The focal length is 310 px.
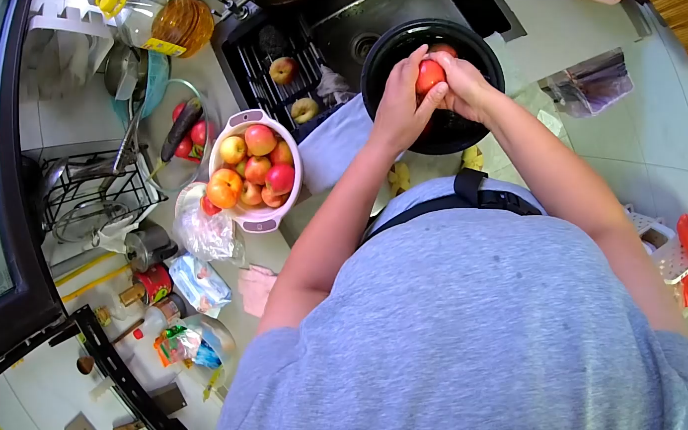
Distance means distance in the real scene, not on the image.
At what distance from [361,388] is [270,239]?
0.635m

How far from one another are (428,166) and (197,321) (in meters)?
1.106

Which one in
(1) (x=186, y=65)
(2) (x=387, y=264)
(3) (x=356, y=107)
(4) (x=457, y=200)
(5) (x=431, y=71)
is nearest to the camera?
(2) (x=387, y=264)

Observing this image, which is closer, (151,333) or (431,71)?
(431,71)

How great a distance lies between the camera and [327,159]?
2.138 feet

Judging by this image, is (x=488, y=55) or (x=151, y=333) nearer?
(x=488, y=55)

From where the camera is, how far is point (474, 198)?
318mm

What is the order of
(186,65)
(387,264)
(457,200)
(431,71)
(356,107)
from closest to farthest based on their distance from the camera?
1. (387,264)
2. (457,200)
3. (431,71)
4. (356,107)
5. (186,65)

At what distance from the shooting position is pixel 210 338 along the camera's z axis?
2.544 feet

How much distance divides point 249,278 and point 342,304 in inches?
24.21

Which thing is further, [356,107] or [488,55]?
[356,107]

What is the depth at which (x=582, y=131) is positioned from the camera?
3.291ft

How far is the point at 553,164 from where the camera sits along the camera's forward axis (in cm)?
28.3

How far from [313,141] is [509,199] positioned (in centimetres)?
44.6

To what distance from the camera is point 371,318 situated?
197 millimetres

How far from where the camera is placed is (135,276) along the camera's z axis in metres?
0.765

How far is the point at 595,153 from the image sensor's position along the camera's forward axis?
0.994m

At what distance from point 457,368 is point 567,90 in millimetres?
785

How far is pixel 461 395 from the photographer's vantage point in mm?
146

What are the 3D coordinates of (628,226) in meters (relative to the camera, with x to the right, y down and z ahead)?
(0.306, 0.012, 0.222)

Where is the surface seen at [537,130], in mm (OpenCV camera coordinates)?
(229, -104, 302)

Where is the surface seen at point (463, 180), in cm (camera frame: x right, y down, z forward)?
(13.9, -4.2, 33.8)

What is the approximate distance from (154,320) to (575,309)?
951 mm
